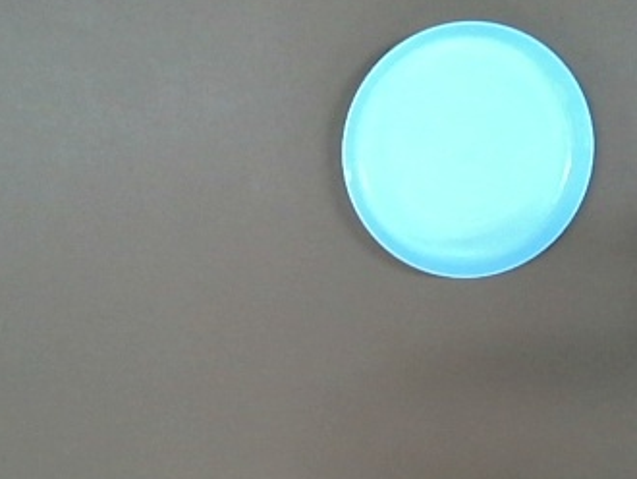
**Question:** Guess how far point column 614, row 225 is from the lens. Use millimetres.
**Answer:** 573 mm.

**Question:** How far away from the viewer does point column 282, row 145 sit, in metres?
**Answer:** 0.58 m.

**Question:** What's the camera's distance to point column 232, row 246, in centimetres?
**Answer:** 59 cm.

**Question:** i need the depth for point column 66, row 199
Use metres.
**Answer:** 0.60 m.

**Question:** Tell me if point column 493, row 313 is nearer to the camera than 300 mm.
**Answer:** No.

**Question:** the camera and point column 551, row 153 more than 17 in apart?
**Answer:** Yes.

